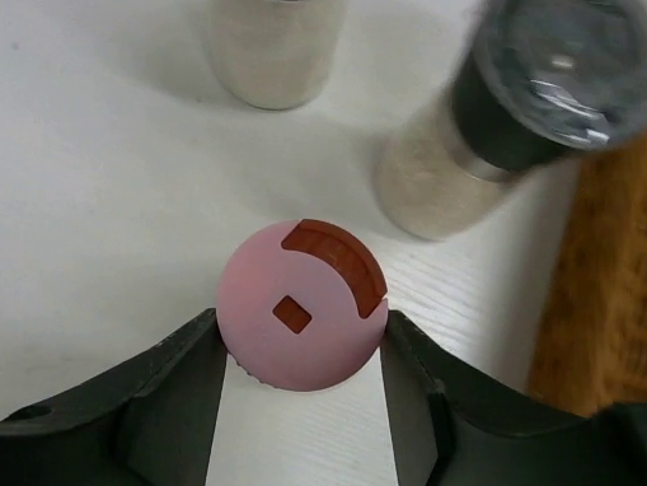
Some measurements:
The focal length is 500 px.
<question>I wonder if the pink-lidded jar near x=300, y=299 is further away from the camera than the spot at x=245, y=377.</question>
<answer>No</answer>
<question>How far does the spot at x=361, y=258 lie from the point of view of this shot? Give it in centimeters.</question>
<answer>13.4 cm</answer>
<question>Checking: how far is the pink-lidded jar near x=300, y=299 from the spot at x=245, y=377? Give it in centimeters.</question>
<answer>12.8 cm</answer>
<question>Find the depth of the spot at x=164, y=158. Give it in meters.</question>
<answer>0.260 m</answer>
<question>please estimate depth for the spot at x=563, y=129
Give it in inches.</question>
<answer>5.8 in</answer>
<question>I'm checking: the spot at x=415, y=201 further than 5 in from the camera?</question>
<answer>Yes</answer>
